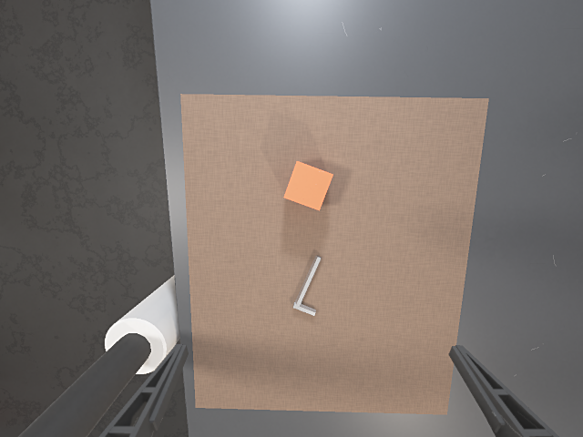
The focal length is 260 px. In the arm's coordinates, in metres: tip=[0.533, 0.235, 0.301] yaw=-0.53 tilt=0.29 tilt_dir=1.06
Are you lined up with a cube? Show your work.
Cube: at (308, 186)
Spot straight below the gripper: (301, 226)
Offset right in the image ≈ 0.006 m
Offset up in the image ≈ 0.057 m
Image right, in the arm's axes = (cos(yaw), sin(yaw)) = (cos(-0.53), sin(-0.53)) = (0.863, -0.506)
Image up, in the arm's axes = (-sin(yaw), cos(yaw)) = (0.506, 0.863)
Move = offset right × image right + offset up × image up = 0.006 × (0.863, -0.506) + 0.057 × (0.506, 0.863) = (0.034, 0.046) m
New position = tip + move = (0.533, 0.235) + (0.034, 0.046) = (0.567, 0.281) m
Length of the move = √(0.034² + 0.046²) = 0.057 m
Lined up (within 0.02 m)? 0.057 ≥ 0.02, so no
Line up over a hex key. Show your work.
Hex key: at (305, 288)
Spot straight below the gripper: (301, 226)
Offset right in the image ≈ 0.006 m
Offset up in the image ≈ -0.087 m
Image right, in the arm's axes = (cos(yaw), sin(yaw)) = (cos(-0.53), sin(-0.53)) = (0.863, -0.506)
Image up, in the arm's axes = (-sin(yaw), cos(yaw)) = (0.506, 0.863)
Move = offset right × image right + offset up × image up = 0.006 × (0.863, -0.506) + (-0.087) × (0.506, 0.863) = (-0.039, -0.078) m
New position = tip + move = (0.533, 0.235) + (-0.039, -0.078) = (0.494, 0.157) m
Length of the move = √((-0.039)² + (-0.078)²) = 0.087 m
Lined up already (within 0.02 m)? 0.087 ≥ 0.02, so no
